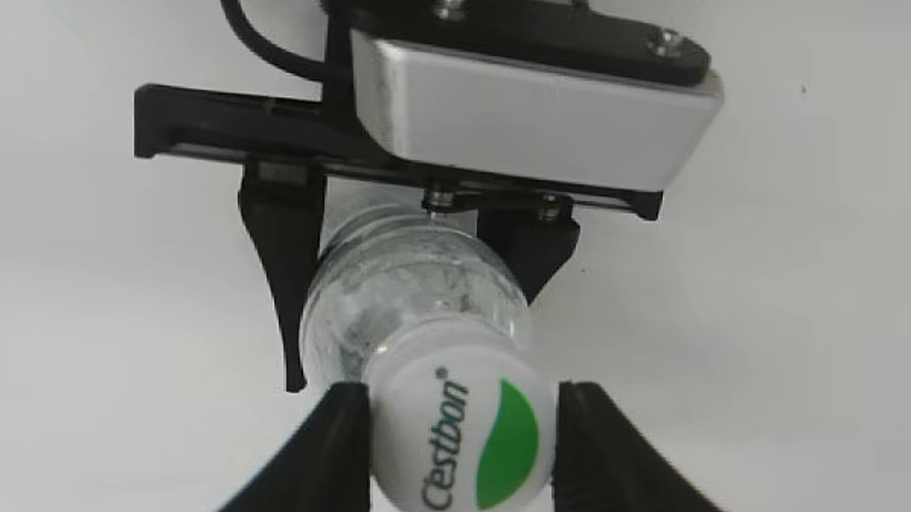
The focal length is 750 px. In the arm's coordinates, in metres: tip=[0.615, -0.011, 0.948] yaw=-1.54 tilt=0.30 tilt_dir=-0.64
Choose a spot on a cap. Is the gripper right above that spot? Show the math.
Cap: at (465, 436)
Spot straight below the gripper: (466, 439)
Error right in the image ≈ -0.003 m
Error up in the image ≈ 0.007 m
Image right, in the arm's axes = (cos(yaw), sin(yaw)) = (cos(-1.54), sin(-1.54)) = (0.031, -1.000)
Image up, in the arm's axes = (-sin(yaw), cos(yaw)) = (1.000, 0.031)
Move = error right × image right + error up × image up = -0.003 × (0.031, -1.000) + 0.007 × (1.000, 0.031) = (0.007, 0.003) m
New position = tip + move = (0.615, -0.011) + (0.007, 0.003) = (0.622, -0.008) m
Length of the move = √(0.007² + 0.003²) = 0.008 m
Lined up (within 0.02 m)? 0.008 < 0.02, so yes
